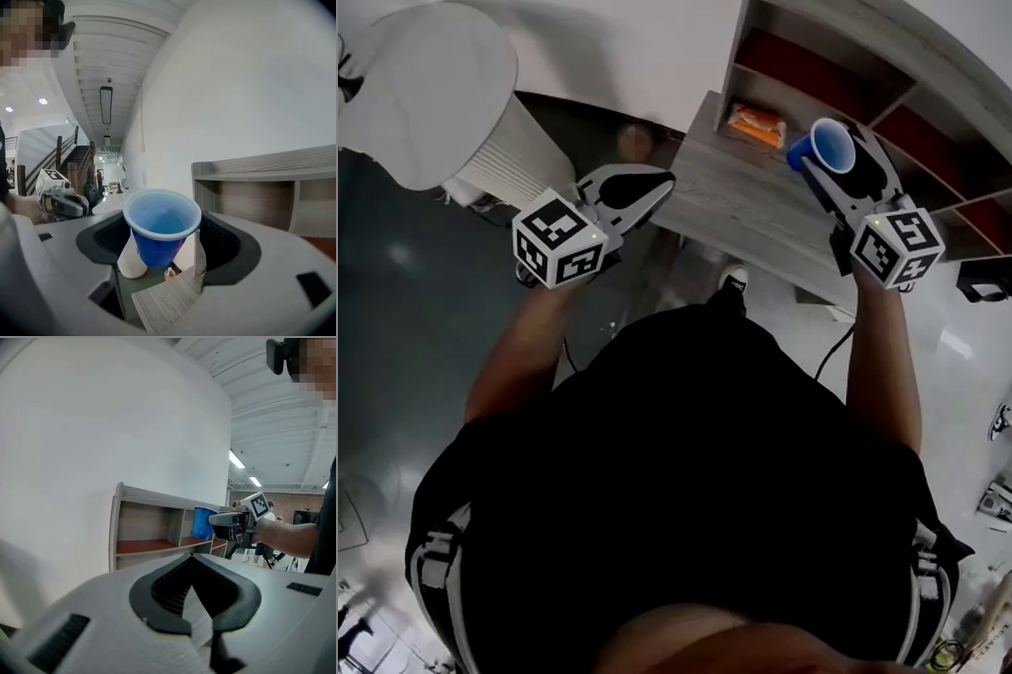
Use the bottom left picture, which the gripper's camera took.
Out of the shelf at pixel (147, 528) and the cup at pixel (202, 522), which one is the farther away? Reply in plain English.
The more distant is the shelf.
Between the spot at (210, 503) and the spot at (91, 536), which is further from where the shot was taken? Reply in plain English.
The spot at (210, 503) is more distant.
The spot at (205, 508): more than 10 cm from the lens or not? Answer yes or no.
yes
